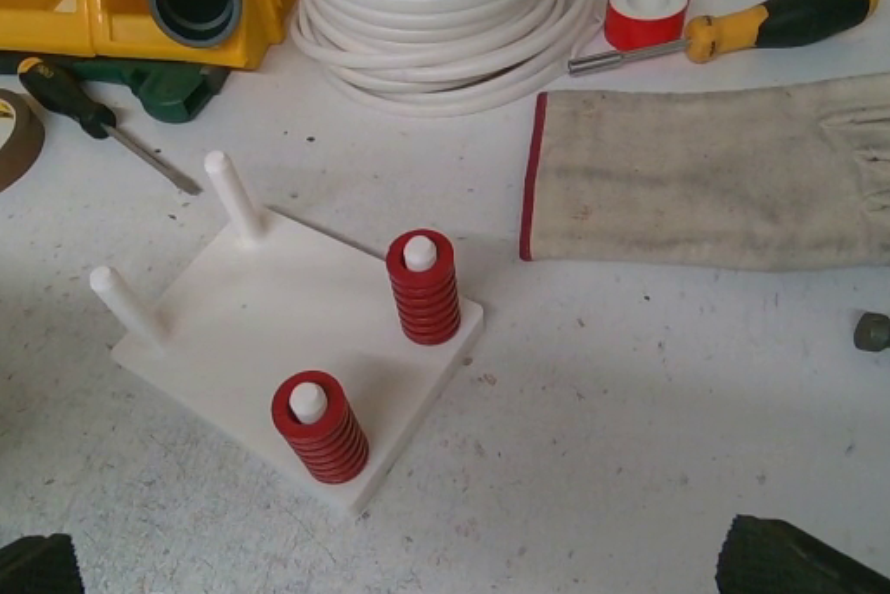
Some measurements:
Operator: Which direction, left or right, aligns the end effector with the red spring near (333, 447)? Reply in plain English.
Robot: Relative to my fingers, the red spring near (333, 447) is on my left.
Operator: How far ahead along the tool axis is the red spring near (333, 447) from the TCP, in inches? Reply in plain English.
Robot: Moving straight along its axis, the tool tip reaches the level of the red spring near (333, 447) after 5.8 inches.
